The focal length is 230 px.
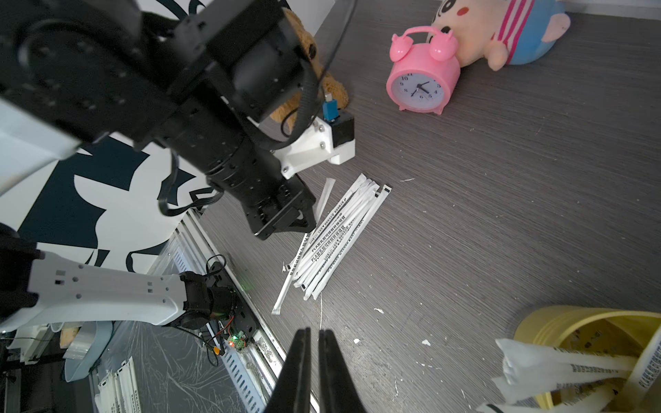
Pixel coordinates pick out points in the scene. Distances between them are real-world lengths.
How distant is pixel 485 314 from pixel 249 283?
43.5 centimetres

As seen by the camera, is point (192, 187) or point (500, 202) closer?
point (500, 202)

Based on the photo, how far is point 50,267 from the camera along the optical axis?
26.7cm

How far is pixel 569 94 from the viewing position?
0.327 meters

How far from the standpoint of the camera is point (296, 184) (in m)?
0.231

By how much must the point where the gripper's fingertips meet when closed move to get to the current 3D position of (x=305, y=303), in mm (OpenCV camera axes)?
(-25, 119, 348)

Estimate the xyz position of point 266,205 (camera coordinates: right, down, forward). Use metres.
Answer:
(-0.052, -0.002, 0.232)

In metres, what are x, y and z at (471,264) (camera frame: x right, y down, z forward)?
(0.221, 0.075, 0.333)

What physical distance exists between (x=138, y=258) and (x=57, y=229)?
197 millimetres

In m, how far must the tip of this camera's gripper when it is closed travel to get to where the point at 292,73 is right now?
0.155

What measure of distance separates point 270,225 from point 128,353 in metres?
0.754

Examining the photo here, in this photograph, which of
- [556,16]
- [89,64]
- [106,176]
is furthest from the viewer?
[106,176]

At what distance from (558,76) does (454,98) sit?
131 mm

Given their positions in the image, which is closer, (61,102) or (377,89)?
(61,102)

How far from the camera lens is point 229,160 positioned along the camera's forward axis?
194mm

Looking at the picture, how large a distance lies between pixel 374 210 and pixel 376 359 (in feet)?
0.736

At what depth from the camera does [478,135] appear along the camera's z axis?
0.371 metres

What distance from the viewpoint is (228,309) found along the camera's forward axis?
0.499 meters

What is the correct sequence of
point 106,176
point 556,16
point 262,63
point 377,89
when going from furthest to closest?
point 106,176
point 377,89
point 556,16
point 262,63

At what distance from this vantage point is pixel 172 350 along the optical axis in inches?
22.62

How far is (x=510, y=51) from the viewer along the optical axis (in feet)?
1.088

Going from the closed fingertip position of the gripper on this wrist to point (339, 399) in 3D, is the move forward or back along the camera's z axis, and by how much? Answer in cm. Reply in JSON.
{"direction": "back", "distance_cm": 3.5}

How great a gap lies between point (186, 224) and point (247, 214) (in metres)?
0.551

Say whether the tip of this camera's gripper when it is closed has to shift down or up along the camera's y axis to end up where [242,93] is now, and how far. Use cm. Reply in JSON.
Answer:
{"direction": "up", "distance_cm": 12.4}

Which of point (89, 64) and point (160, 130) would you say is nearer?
point (89, 64)

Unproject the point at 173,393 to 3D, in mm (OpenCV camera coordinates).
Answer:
(-336, 403, 537)

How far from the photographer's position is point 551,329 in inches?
7.74
